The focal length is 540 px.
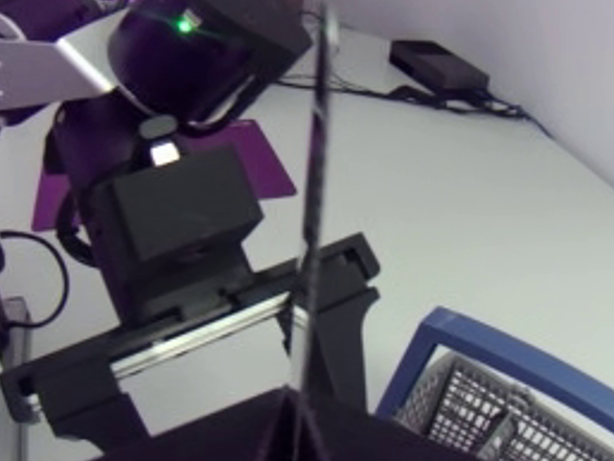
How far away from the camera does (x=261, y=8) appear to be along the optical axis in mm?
179

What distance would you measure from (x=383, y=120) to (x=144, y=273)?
832mm

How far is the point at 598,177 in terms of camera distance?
85.0 centimetres

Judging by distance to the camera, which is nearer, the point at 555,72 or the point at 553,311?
the point at 553,311

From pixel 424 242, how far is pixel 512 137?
0.417 meters

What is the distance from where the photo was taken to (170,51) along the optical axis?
172 millimetres

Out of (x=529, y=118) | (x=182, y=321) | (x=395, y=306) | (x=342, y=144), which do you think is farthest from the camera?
(x=529, y=118)

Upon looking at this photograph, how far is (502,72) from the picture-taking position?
108.6 cm

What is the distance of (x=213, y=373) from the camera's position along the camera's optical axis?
0.473m

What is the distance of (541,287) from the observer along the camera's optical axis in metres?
0.598

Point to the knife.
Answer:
(314,180)

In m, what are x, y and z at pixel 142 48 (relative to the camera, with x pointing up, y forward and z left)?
(0.064, 0.176, 0.057)

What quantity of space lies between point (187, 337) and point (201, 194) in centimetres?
6.7

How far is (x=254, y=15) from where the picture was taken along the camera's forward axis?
17.3cm

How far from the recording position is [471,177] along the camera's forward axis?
80.2cm

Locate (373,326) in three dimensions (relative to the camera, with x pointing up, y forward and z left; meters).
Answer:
(-0.095, 0.534, -0.067)

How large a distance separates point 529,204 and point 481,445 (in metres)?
0.501

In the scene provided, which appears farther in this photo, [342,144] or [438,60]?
[438,60]
